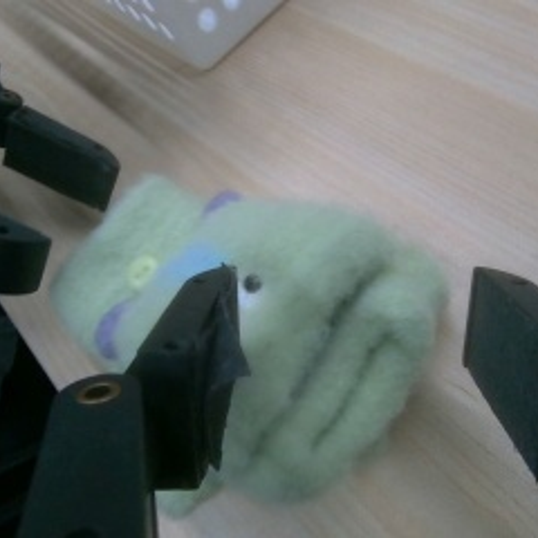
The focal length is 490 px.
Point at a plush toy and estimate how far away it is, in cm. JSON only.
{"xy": [339, 285], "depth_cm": 13.0}
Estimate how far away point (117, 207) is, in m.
0.161
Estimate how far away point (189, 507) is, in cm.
14.8
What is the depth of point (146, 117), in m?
0.233
